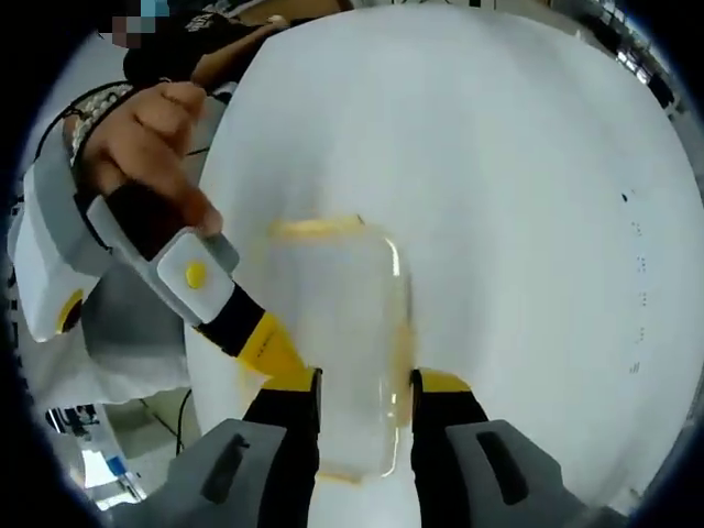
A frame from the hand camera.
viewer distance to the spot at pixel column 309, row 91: 24 centimeters
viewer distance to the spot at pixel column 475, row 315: 17 centimeters
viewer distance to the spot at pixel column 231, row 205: 25 centimeters
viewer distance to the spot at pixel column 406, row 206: 20 centimeters
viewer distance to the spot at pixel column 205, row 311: 6 centimeters
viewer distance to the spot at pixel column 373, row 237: 20 centimeters
